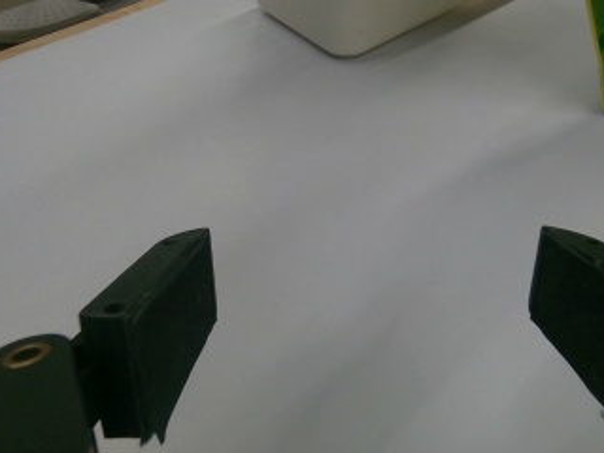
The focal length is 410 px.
[request] Range to pixel (23, 40)? In inches, please. Leave out the unit.
[reply] 61.0
[request] What's the depth of pixel (57, 301) in this frame? In inches, please. Leave out the unit.
[reply] 7.7
[request] quick check: pixel (470, 274) or pixel (427, 182) closer to cam?
[reply] pixel (470, 274)
[request] What's the depth to pixel (542, 80)? In inches, please. Leave out the unit.
[reply] 10.1
[request] Depth reading at pixel (8, 234)? In inches, please. Leave out the unit.
[reply] 8.9
[request] Tell me how far into the scene pixel (297, 197) sits, measured from the camera. In inches, please. Leave out the unit.
[reply] 8.6
[request] Using depth, how far is pixel (8, 234) from pixel (57, 301)? In inches, please. Leave out the unit.
[reply] 2.3
